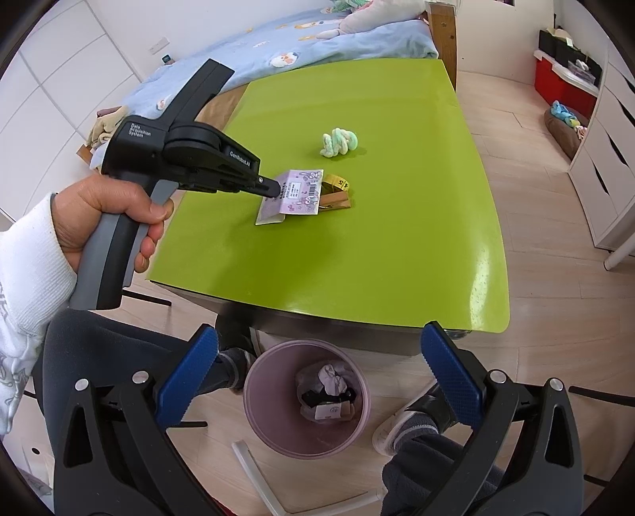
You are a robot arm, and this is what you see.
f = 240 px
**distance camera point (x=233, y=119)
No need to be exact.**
17 inches

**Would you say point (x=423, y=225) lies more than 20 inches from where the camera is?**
no

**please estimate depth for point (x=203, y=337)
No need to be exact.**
4 inches

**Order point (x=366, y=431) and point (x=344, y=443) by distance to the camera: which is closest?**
point (x=344, y=443)

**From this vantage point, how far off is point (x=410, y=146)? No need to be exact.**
11 inches

